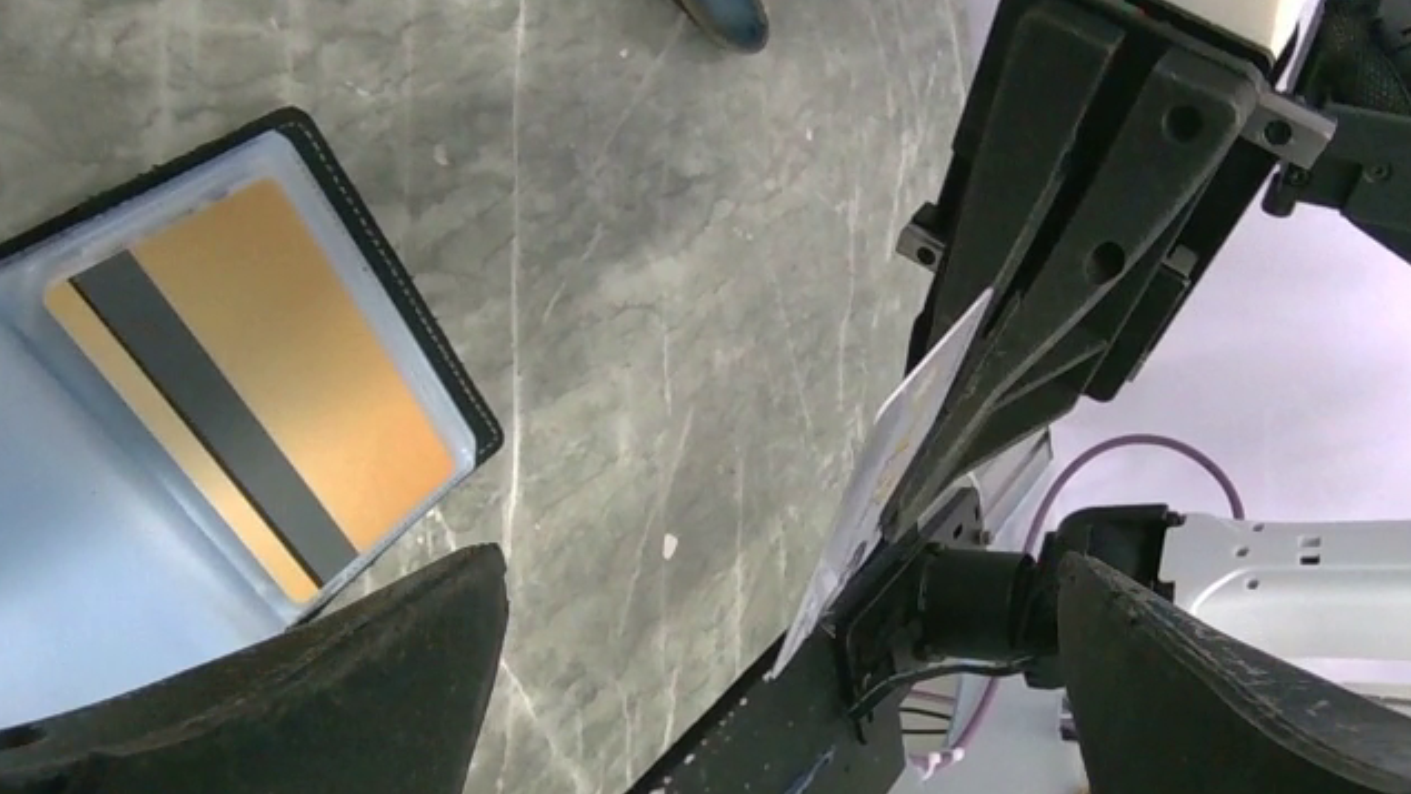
> Give your best guess for how wide the orange-yellow credit card @ (214,319) is. I need it in m. Roughly is fine. Number only.
0.05
> How far does the orange-yellow credit card @ (214,319) extend at its longest (m)? Roughly is fine. Number only.
0.09
